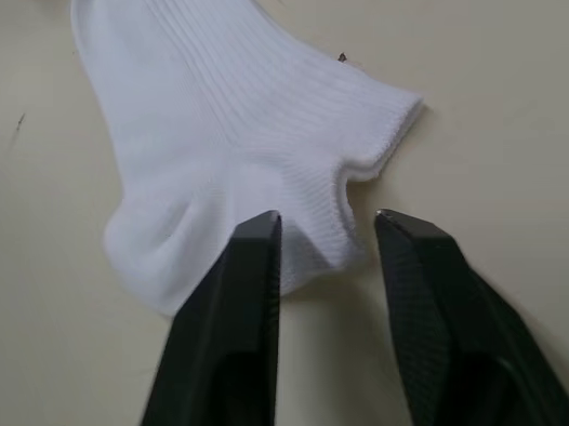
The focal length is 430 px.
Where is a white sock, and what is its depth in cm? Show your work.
Pixel: (236, 122)
Opposite edges: (113, 265), (280, 28)
Span in pixels = √((280 - 113)² + (265 - 28)²) = 290 px
Physical span ≈ 10.0 cm
Distance = focal length · physical span / span in pixels = 430 · 10.0 / 290 = 14.8 cm
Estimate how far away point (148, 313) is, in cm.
12.8
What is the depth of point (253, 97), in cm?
14.4
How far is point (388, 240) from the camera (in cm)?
8.8
